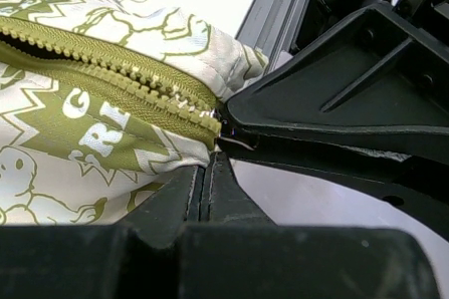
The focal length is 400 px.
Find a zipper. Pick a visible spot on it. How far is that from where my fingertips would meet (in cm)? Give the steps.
Where the fingertips would meet: pixel (209, 160), depth ≈ 14.9 cm
Zipper: pixel (163, 96), depth ≈ 13.0 cm
Ahead = object depth − fingertip depth = 13.0 − 14.9 = -1.9 cm
Right of the fingertips ≈ -1.4 cm
Down from the fingertips ≈ -2.3 cm
Total distance = √(ahead² + right² + down²) = √((-1.9)² + (-1.4)² + (-2.3)²) = 3.3 cm
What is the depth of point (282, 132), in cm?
14.1
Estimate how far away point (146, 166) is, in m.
0.13
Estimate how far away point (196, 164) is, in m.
0.13
